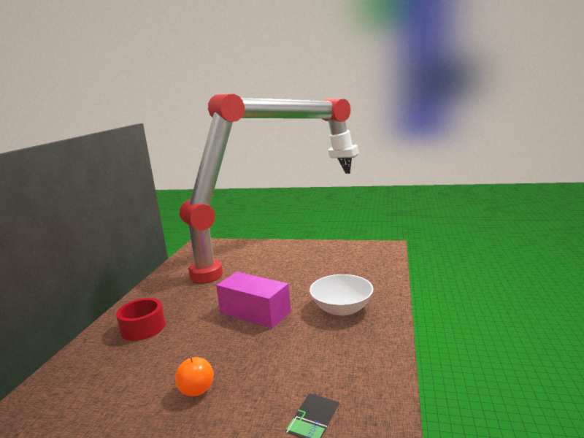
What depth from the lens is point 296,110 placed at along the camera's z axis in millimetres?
1176

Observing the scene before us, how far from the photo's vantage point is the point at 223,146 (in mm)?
1063

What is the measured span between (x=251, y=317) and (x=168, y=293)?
0.906ft

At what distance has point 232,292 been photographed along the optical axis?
0.913 metres

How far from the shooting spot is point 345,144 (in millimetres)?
1304

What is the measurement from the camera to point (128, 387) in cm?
74.1

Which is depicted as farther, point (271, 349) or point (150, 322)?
point (150, 322)

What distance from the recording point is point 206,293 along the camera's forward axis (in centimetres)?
105.1

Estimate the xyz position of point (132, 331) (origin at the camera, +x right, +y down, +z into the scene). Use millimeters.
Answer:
(-329, 232, 871)

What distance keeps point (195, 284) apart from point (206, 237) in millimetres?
128

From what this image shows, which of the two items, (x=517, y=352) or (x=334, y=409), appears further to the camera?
(x=517, y=352)

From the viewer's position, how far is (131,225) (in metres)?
1.288

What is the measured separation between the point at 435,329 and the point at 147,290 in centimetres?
173.5

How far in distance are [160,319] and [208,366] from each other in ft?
0.796

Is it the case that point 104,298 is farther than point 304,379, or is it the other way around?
point 104,298

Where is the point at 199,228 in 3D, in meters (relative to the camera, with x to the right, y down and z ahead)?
(-0.232, 0.025, 1.061)

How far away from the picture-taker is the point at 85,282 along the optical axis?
1095 mm
